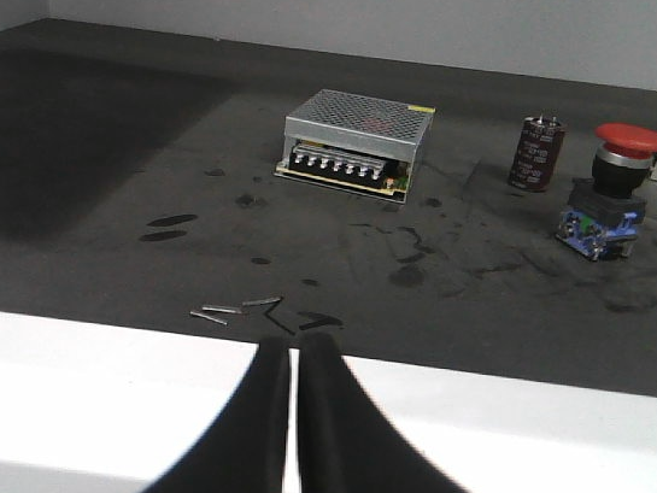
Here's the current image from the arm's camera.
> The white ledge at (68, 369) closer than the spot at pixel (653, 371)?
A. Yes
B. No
A
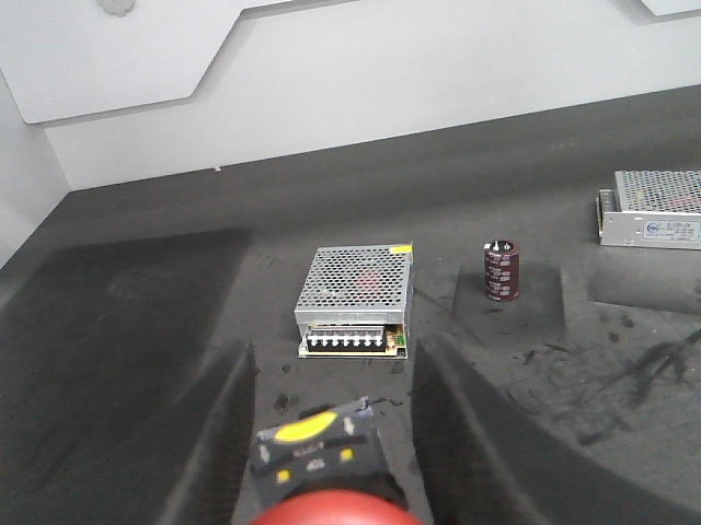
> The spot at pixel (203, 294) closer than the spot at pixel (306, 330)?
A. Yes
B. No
B
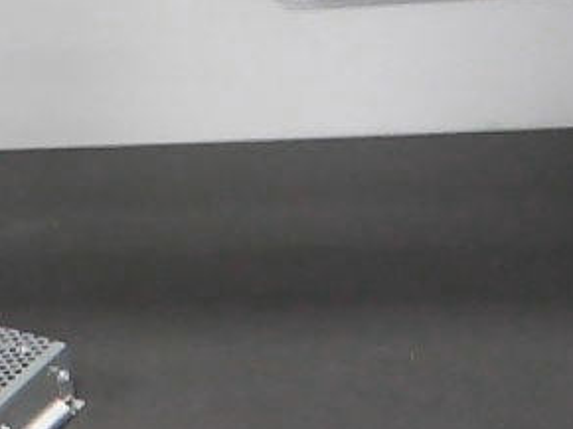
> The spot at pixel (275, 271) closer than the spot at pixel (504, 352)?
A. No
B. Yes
A
